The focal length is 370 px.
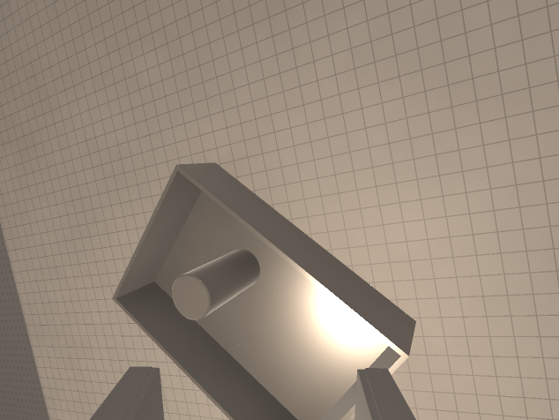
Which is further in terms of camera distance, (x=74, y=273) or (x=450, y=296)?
(x=74, y=273)

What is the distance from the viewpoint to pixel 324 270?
20.8cm

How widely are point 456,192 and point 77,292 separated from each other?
0.328m

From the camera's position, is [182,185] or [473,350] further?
[182,185]

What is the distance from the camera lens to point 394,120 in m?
0.205

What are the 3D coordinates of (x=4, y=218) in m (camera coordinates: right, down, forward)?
(-0.277, 0.008, 0.373)

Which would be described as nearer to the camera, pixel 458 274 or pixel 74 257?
pixel 458 274

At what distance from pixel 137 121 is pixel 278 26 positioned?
0.129 metres

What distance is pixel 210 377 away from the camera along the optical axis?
0.248m

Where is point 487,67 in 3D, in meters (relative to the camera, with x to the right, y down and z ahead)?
(0.103, -0.071, 0.184)

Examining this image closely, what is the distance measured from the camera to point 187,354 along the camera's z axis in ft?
0.832

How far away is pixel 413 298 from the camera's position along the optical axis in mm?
215

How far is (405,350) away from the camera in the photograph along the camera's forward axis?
0.182 metres

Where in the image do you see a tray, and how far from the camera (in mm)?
(272, 323), 254 mm

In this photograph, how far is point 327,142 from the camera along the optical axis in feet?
0.731

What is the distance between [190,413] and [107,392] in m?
0.097

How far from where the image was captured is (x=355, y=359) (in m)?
0.232

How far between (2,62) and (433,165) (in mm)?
383

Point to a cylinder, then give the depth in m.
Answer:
[214, 283], 0.206 m
